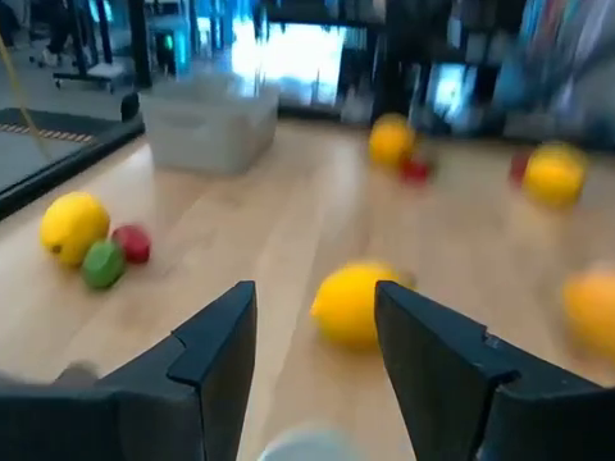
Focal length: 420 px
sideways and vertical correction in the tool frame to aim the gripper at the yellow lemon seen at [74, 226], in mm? left 170 mm, down 48 mm
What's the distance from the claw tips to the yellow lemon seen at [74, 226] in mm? 273 mm
